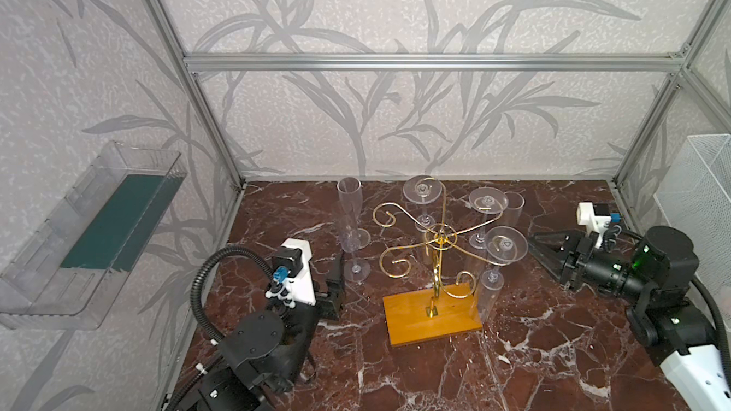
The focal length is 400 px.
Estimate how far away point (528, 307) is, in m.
0.972
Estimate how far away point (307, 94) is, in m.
1.054
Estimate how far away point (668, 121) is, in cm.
105.9
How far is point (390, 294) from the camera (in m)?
0.985
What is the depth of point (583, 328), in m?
0.937
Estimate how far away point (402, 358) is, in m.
0.887
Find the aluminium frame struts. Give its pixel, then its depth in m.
(197, 64), 0.960 m
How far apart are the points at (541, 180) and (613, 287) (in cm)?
69.4
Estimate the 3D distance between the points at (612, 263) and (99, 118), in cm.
91.7
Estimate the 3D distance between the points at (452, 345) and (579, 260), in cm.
42.1
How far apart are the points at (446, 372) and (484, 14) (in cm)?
79.8
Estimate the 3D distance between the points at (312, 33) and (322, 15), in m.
0.049
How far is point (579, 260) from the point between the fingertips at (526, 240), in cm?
10.5
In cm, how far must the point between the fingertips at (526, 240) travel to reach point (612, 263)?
13.4
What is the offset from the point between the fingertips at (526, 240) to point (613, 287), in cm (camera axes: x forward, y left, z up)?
-7.9, -10.7, -6.4
